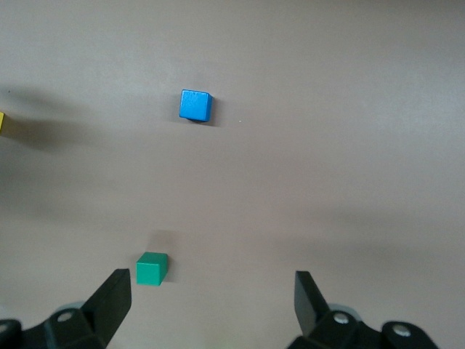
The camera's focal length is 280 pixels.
Along the approach axis, how far is the green cube ahead of the jaws?
383 mm
The blue block seen at (196, 102): offset from the fingertips, in the hand frame?
53 mm to the left, 151 mm up, 359 mm forward
Is the green cube rightward of where the gripper currently is? Write 1 for yes and 0 for no.
0
